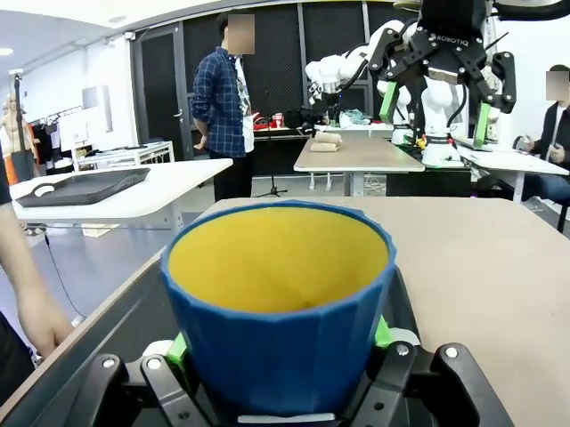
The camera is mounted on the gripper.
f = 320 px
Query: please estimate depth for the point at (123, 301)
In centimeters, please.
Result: 28.4 centimeters
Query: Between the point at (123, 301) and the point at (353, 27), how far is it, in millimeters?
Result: 4472 millimeters
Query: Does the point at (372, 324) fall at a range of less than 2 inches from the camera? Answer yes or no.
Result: no
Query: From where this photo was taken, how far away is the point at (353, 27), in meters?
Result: 3.719 meters
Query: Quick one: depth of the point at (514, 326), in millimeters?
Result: 217 millimeters
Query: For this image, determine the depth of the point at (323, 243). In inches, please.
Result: 5.0 inches
